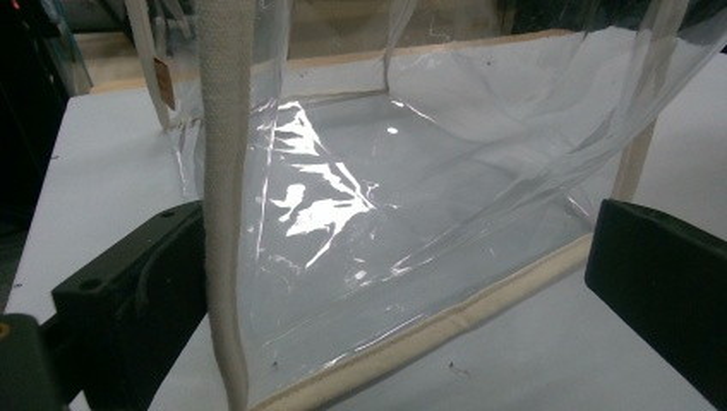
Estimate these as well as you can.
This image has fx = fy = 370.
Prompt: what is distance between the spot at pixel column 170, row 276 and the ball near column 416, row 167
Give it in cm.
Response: I'd need a view that shows the ball, and this one doesn't.

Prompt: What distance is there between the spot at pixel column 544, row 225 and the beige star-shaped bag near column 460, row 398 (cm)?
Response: This image doesn't seem to have a beige star-shaped bag in it.

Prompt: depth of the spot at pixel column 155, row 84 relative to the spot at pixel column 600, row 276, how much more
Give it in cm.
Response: Roughly 18.1 cm.

